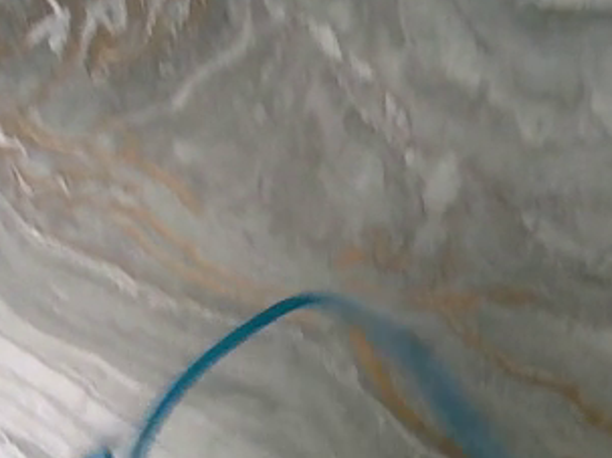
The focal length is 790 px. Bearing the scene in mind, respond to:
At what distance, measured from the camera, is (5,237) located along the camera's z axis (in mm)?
150

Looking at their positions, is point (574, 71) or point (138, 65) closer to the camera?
point (574, 71)

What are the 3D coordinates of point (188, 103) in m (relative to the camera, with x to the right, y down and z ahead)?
(-0.020, -0.022, 0.140)

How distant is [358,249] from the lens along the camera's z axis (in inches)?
5.11

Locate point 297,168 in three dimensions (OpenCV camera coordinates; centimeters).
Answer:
(-0.1, -1.0, 13.3)

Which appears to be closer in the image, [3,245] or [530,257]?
[530,257]

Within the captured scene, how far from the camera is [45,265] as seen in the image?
14.7 centimetres

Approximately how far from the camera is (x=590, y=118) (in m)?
0.119

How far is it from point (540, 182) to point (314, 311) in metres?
0.042

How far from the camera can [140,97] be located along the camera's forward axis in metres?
0.143

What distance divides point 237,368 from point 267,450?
0.048ft

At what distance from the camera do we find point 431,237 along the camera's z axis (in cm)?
12.6

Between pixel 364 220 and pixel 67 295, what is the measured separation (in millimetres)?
56

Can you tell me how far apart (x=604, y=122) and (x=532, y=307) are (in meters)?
0.031

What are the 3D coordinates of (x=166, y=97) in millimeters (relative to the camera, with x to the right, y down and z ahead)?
(-24, -23, 141)

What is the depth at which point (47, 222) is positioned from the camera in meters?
0.148

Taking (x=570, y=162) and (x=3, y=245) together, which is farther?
(x=3, y=245)

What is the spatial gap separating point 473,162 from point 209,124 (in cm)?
4.6

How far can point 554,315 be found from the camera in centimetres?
12.0

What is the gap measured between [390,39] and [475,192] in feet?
0.095

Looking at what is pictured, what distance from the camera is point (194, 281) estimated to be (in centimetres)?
13.8
